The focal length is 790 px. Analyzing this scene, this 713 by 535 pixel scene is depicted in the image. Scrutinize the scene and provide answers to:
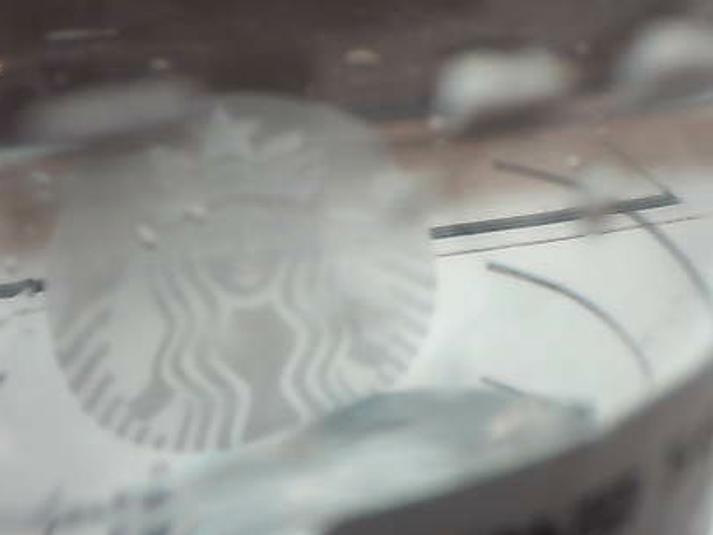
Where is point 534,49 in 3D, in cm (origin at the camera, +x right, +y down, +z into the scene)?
(12.0, -14.7, 52.6)

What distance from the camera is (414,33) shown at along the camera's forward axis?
20.39 inches

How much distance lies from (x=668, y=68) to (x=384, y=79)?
0.196 metres

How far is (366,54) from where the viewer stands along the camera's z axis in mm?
514

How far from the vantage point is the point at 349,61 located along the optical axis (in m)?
0.513

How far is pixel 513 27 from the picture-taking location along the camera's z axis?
526mm

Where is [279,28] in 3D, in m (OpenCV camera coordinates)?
(-0.048, -0.151, 0.508)

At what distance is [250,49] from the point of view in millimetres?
507

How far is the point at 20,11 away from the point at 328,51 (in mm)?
185

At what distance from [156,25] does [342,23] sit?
0.115 meters

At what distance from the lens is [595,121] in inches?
20.48

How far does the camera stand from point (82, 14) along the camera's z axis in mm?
501

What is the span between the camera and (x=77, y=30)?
1.651ft

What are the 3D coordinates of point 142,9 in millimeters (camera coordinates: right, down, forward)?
(-131, -159, 502)

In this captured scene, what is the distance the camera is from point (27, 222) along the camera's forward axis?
433 mm
